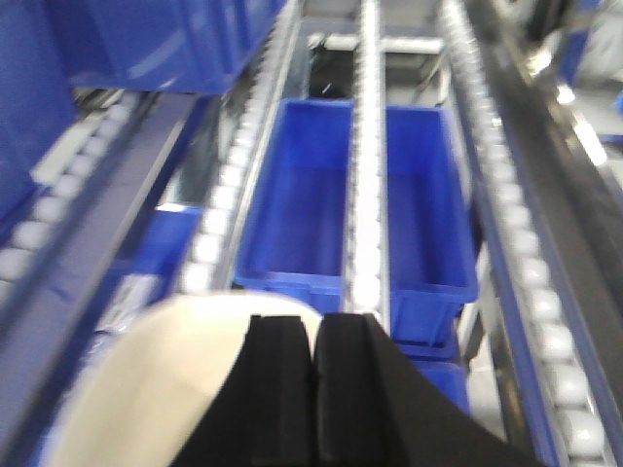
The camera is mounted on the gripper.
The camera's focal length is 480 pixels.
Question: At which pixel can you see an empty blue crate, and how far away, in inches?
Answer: <321, 213>, 38 inches

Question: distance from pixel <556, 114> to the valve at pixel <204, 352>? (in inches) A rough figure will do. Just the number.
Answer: No valve in view

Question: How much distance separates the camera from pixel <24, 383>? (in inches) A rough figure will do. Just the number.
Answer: 12

